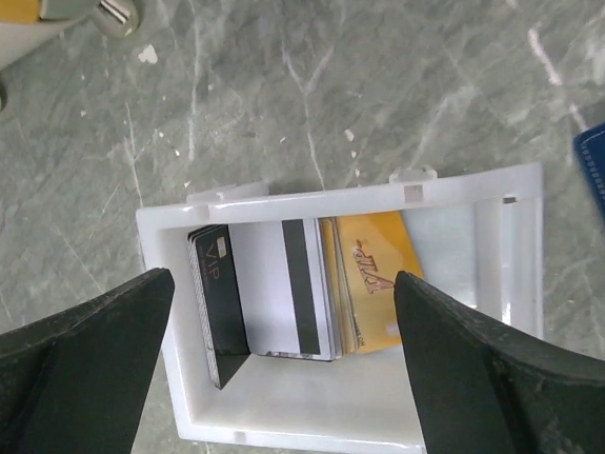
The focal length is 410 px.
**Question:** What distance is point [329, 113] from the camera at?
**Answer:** The depth is 23 centimetres.

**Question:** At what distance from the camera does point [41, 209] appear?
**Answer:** Roughly 30 centimetres.

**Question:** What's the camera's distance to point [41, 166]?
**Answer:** Approximately 29 centimetres.

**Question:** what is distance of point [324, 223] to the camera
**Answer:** The camera is 23 centimetres from point [324, 223].

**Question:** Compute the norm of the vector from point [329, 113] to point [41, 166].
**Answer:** My estimate is 21 centimetres.

